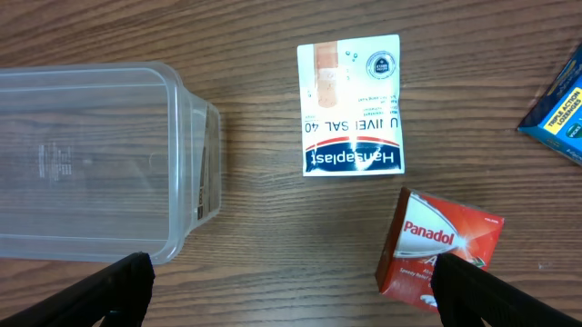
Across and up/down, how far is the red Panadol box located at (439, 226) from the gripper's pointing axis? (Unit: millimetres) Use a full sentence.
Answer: In the tool frame, pointing the fingers straight at the red Panadol box located at (439, 226) calls for a shift of 117 millimetres to the right and 69 millimetres down.
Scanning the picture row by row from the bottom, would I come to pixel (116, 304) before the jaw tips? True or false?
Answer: True.
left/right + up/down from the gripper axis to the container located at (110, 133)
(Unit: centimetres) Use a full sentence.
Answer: To center the container located at (110, 133) on the tool axis, the gripper moves 18.8 centimetres to the left and 2.9 centimetres down.
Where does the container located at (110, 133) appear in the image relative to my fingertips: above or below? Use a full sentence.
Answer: The container located at (110, 133) appears above the fingertips in the image.
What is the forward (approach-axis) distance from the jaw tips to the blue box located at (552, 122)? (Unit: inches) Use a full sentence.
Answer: Ignoring sideways offset, the blue box located at (552, 122) is ahead of the fingertips along the gripper's axis by 5.3 inches.
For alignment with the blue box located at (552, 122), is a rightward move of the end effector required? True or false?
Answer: True.
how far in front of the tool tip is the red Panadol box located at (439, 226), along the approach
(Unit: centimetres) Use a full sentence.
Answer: In the pointing direction, the distance still to close between the jaws and the red Panadol box located at (439, 226) is 11.5 centimetres.
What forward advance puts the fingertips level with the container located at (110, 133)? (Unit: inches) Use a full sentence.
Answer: Moving straight along its axis, the tool tip reaches the level of the container located at (110, 133) after 8.6 inches.
